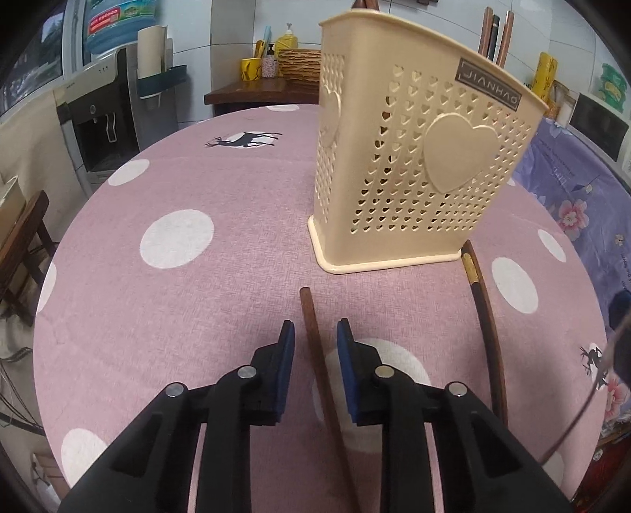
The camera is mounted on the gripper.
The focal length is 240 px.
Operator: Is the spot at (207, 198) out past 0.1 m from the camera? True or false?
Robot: True
